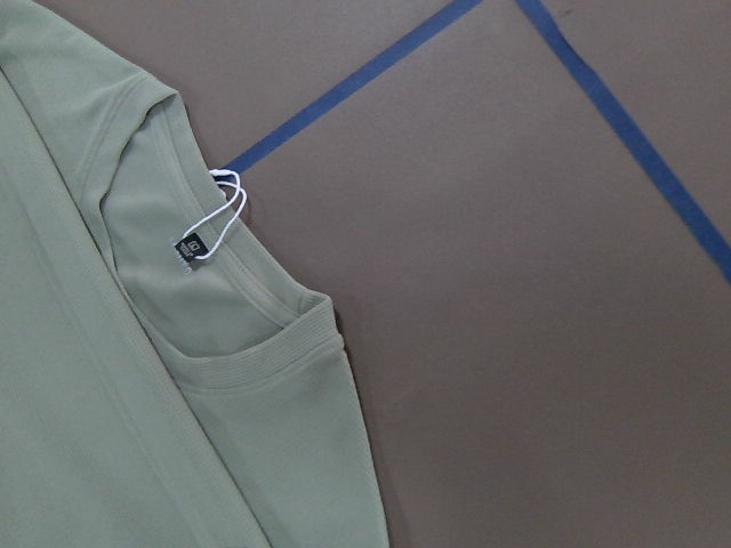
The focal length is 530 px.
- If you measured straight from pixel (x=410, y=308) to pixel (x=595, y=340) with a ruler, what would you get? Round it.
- approximately 9 centimeters
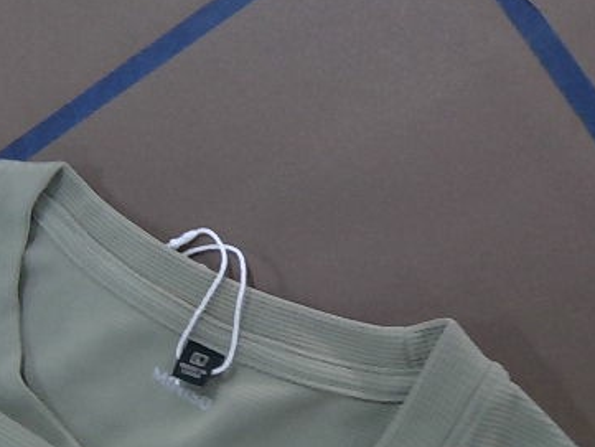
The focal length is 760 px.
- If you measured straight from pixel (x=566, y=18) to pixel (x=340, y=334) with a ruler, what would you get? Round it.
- approximately 13 centimeters
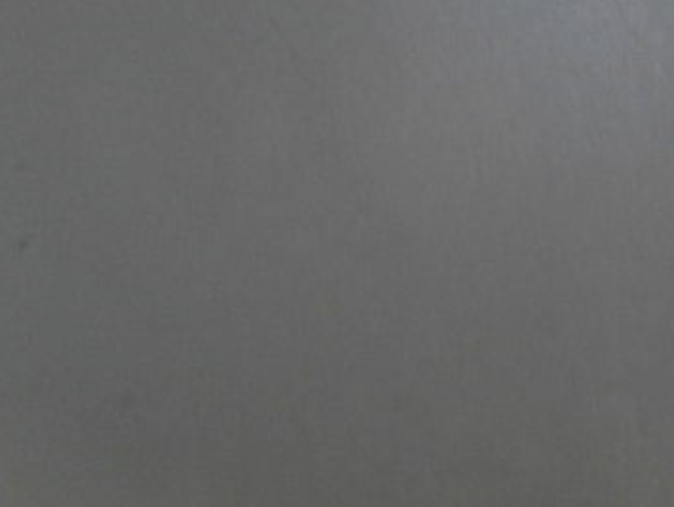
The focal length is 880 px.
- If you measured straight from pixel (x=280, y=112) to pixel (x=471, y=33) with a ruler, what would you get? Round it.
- approximately 5 centimeters
